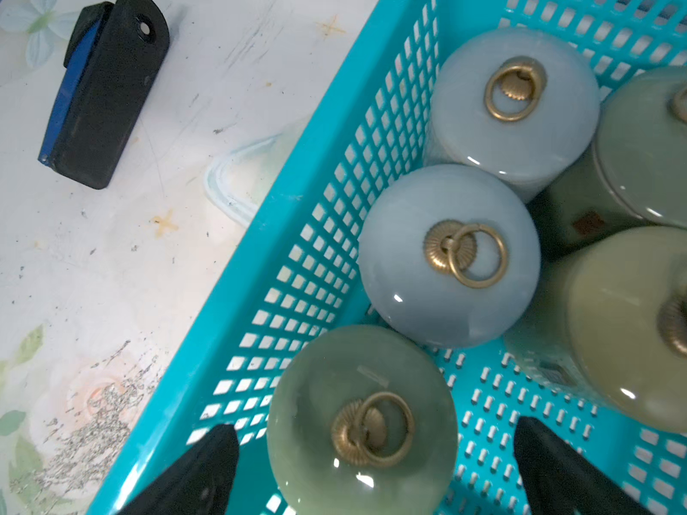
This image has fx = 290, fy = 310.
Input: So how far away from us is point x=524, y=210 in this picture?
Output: 12.2 cm
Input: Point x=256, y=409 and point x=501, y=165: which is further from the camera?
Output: Point x=256, y=409
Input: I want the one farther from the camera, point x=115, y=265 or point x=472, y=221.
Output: Point x=115, y=265
